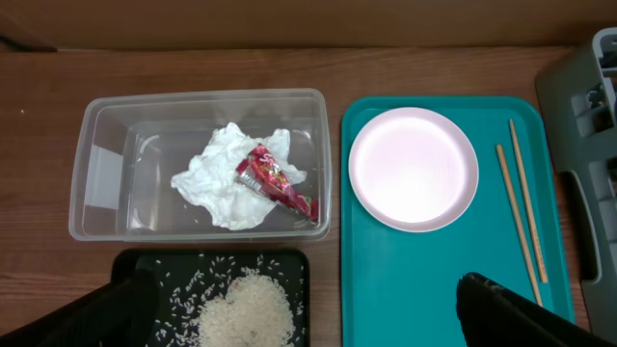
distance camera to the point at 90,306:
6.7 cm
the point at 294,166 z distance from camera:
47.9 cm
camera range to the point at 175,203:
47.6 cm
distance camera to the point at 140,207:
47.5 cm
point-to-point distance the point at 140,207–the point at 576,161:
63.4 cm
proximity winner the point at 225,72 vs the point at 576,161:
the point at 576,161
